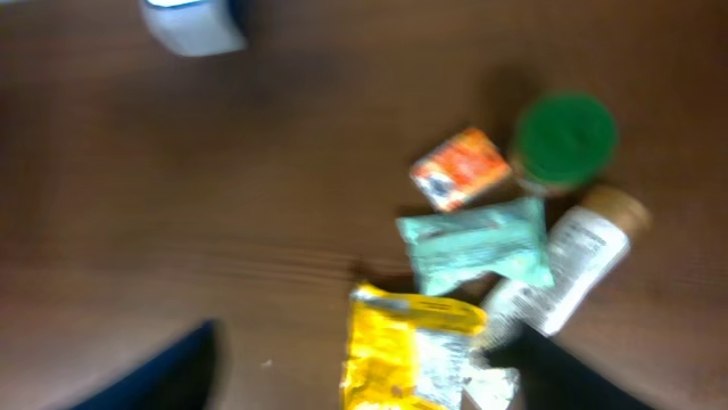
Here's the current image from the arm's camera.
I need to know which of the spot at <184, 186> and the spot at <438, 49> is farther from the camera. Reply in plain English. The spot at <184, 186> lies farther out.
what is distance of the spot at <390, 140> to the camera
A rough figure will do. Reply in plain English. Maybe 0.40 metres.
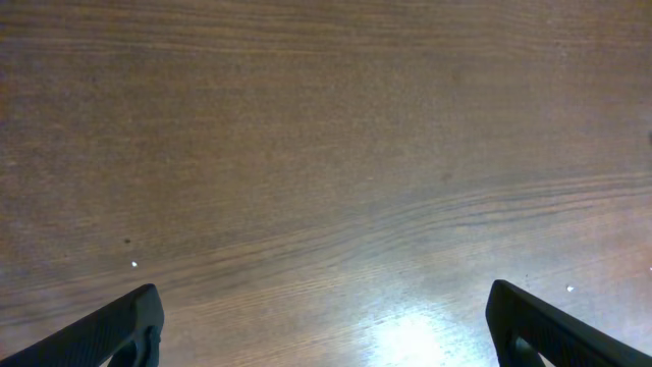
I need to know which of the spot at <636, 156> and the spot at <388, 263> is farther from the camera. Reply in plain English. The spot at <636, 156> lies farther out.
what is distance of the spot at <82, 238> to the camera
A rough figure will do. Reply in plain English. Maybe 0.21 metres.
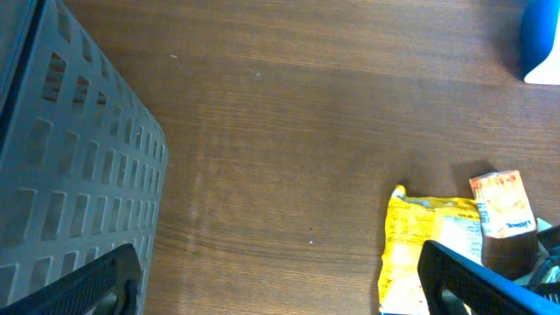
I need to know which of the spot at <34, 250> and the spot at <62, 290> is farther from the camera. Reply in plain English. The spot at <34, 250> lies farther out.
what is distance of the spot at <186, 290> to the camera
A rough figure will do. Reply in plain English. Maybe 0.35 metres.
